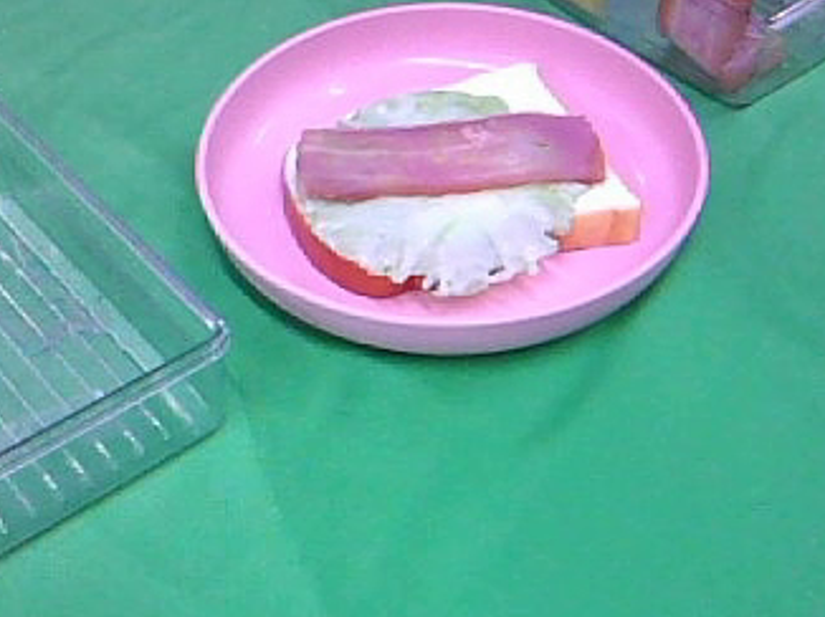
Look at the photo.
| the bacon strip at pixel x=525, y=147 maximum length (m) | 0.126 |
